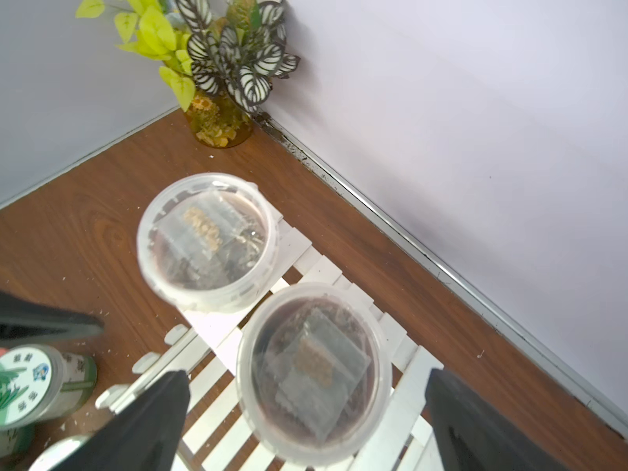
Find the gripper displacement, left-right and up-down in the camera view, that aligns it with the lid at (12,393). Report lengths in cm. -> left by 34.1 / down by 20.0
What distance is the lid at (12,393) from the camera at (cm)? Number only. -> 30.6
